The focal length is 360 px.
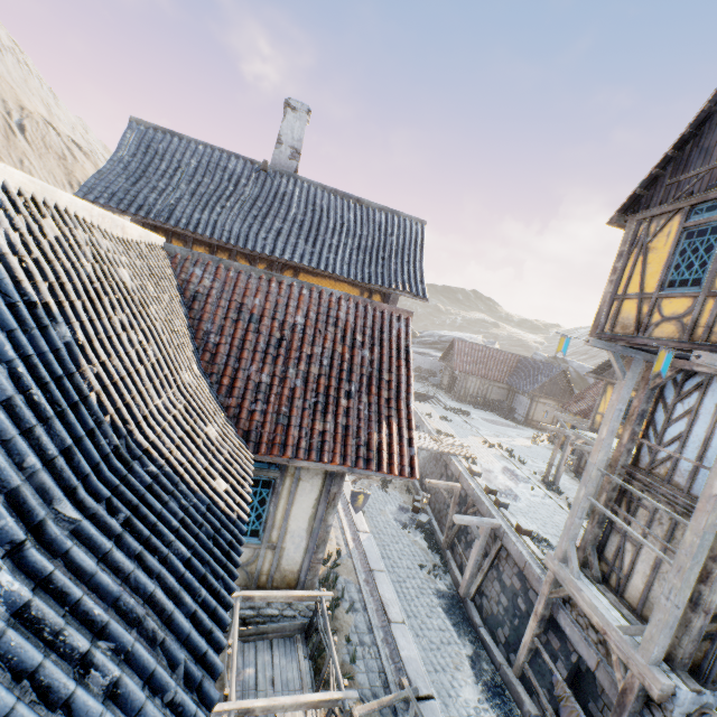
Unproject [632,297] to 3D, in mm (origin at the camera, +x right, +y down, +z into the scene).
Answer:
(6190, -1380, 8102)

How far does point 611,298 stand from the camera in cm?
871

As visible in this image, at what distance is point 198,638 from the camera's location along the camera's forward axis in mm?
2414

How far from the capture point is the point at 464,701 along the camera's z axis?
917cm

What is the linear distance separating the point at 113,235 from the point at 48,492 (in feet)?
13.4

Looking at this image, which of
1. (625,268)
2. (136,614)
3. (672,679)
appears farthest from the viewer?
(625,268)

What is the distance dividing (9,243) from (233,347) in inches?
160

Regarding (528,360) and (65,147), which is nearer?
(528,360)

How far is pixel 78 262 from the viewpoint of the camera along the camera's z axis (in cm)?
358

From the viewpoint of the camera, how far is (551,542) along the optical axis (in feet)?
41.4

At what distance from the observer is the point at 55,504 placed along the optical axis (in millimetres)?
2029

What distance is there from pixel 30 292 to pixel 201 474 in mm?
2264

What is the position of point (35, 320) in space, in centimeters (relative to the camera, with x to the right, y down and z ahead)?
(-238, -28, 264)

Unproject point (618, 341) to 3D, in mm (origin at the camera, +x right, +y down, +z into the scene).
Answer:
(6051, -403, 8328)

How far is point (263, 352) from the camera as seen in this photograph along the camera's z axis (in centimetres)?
691

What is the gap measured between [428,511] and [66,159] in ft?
247

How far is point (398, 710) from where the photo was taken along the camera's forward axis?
5762 millimetres

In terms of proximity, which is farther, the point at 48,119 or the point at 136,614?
the point at 48,119

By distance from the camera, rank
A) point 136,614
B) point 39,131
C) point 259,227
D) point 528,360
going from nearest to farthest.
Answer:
point 136,614 < point 259,227 < point 528,360 < point 39,131

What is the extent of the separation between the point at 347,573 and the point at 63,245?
848 centimetres

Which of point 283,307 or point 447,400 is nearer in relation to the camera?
point 283,307

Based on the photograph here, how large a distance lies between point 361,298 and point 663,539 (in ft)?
28.4

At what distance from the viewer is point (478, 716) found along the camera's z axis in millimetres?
8844
